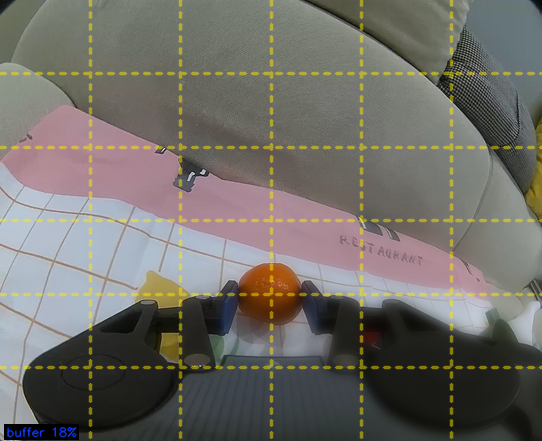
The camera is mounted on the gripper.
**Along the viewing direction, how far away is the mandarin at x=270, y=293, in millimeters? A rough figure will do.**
Estimated at 145 mm.

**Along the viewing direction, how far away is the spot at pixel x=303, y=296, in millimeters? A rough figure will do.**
142 mm.

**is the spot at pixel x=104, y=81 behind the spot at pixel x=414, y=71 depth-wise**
No.

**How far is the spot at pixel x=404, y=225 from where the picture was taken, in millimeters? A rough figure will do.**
Somewhere near 397 mm.

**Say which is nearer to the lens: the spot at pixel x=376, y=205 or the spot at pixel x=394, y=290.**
The spot at pixel x=394, y=290 is closest.

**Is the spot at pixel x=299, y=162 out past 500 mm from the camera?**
No.

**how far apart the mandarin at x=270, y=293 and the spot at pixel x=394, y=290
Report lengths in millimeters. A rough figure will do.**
Looks like 206 mm.

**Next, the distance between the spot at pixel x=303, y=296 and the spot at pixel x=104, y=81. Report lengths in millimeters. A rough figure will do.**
About 351 mm apart.

